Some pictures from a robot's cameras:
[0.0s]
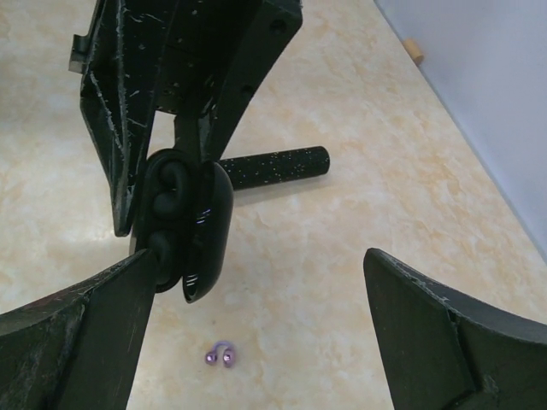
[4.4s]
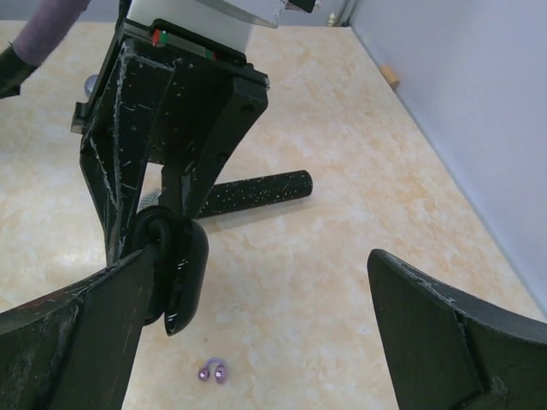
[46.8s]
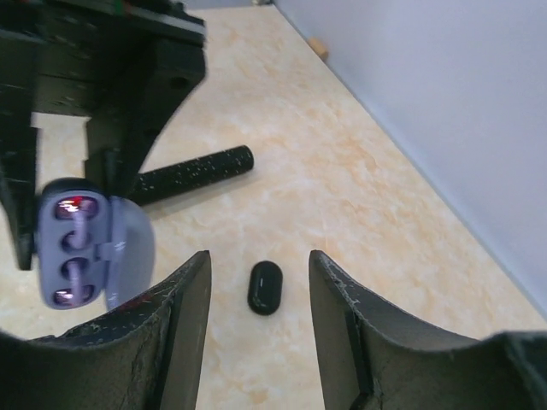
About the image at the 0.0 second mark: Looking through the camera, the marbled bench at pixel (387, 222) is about 50.1cm away.
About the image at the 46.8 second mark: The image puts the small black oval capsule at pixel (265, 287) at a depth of 42.8cm.
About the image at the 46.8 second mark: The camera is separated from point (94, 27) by 12.4cm.
